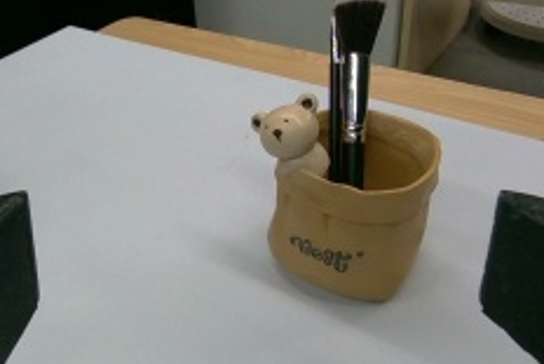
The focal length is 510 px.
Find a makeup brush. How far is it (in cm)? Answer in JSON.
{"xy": [359, 10], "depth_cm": 25.8}
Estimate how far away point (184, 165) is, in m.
0.386
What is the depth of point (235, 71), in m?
0.497
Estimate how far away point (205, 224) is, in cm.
33.2
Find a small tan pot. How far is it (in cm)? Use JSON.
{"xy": [345, 233], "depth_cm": 23.9}
